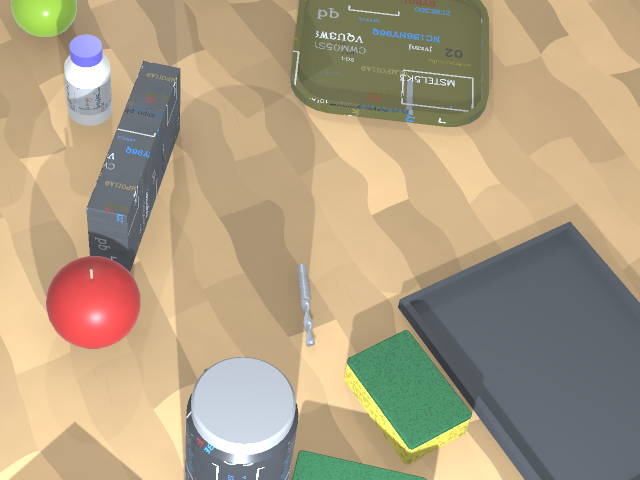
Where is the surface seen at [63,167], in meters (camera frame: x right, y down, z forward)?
(-0.242, -0.068, 1.282)

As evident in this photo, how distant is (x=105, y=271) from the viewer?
112.8 centimetres

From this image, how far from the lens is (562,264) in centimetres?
126.2

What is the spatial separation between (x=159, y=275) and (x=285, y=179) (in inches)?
6.45

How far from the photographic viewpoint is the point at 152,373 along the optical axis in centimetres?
115.6

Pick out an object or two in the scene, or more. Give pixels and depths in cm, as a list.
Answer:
- sponge (407, 396): 112.7 cm
- jar (241, 423): 97.6 cm

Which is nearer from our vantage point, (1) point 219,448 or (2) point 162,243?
(1) point 219,448

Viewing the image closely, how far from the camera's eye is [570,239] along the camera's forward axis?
1.281 meters

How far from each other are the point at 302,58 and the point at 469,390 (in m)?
0.419

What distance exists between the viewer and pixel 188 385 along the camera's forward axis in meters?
1.152

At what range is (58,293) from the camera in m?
1.121

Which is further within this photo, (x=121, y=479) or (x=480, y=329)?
(x=480, y=329)

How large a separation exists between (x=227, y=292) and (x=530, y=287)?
277mm

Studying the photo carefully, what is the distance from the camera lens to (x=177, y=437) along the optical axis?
44.13 inches

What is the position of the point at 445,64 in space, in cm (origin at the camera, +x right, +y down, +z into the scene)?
(13.0, -18.2, 140.6)

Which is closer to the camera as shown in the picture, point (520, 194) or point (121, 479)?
point (121, 479)

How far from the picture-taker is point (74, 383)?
1.143 metres

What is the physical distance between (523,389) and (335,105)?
35.2cm
